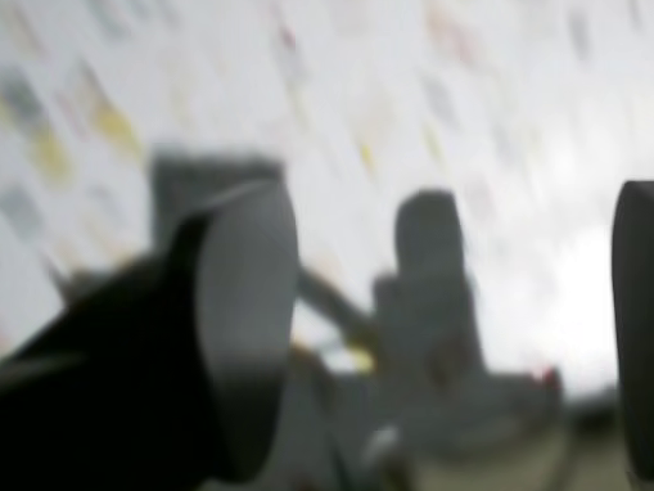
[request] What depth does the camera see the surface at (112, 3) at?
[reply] In this image, the depth of the surface at (112, 3) is roughly 271 mm.
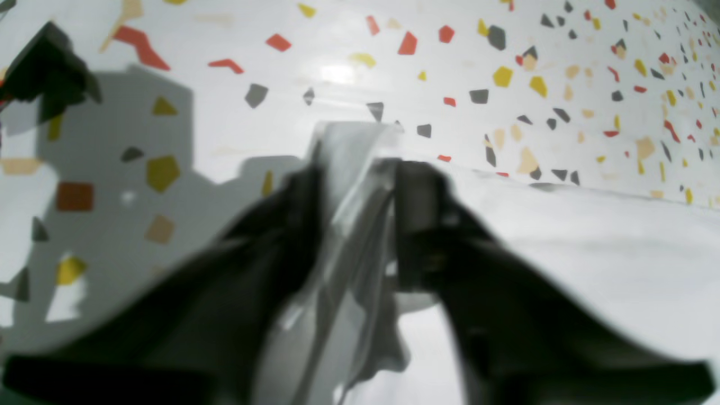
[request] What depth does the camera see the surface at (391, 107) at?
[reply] In this image, the depth of the surface at (391, 107) is roughly 140 mm.
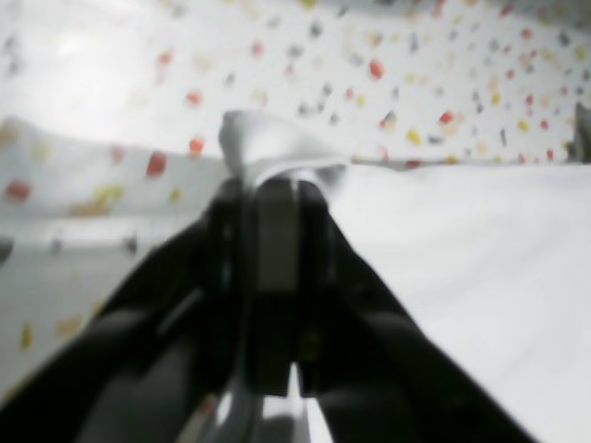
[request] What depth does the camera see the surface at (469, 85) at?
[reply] In this image, the depth of the surface at (469, 85) is roughly 381 mm.
